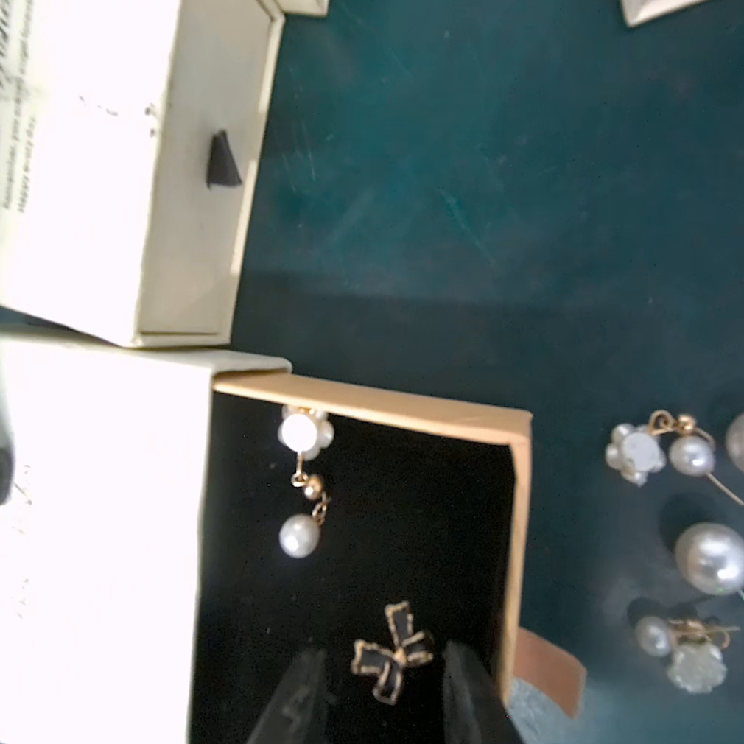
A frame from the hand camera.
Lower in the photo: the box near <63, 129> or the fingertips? The fingertips.
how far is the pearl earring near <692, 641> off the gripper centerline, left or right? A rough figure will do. Right by 7 centimetres.
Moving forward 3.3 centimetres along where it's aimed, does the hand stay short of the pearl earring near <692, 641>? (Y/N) N.
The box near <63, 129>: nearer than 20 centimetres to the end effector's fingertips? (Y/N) Y.
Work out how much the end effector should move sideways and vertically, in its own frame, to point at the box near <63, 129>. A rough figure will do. Left by 6 centimetres, up by 9 centimetres.
